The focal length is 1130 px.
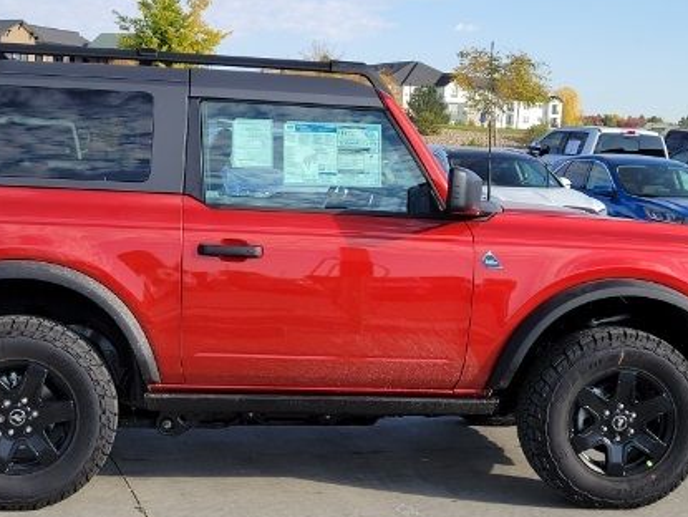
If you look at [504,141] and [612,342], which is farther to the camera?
[504,141]

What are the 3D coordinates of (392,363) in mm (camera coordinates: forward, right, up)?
(5075, 215, -473)

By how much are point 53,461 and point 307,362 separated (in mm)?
1195

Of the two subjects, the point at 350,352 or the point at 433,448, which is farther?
the point at 433,448

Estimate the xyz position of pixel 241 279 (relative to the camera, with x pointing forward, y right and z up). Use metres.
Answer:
(4.87, -0.45, -0.09)

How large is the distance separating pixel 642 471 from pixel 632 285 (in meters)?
0.86

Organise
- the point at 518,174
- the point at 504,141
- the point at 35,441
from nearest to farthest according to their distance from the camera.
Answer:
the point at 35,441, the point at 518,174, the point at 504,141

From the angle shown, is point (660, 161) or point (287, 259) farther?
point (660, 161)

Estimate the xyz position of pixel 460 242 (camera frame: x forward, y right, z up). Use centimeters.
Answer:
(509, 52, 7)

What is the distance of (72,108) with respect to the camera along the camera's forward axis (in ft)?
16.1

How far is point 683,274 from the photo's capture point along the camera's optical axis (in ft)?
17.4

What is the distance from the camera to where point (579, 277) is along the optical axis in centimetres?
519

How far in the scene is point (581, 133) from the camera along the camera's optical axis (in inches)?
928

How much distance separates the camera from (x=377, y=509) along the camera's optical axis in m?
5.14

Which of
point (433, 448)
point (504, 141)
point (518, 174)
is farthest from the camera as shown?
point (504, 141)

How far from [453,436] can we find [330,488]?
1.33 m

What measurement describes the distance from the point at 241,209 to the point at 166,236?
35cm

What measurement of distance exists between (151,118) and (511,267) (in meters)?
1.75

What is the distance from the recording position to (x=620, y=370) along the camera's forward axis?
521cm

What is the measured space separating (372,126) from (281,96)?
436mm

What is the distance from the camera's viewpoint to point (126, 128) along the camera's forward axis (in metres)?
4.96

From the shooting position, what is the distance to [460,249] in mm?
5079

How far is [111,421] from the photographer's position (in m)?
4.87
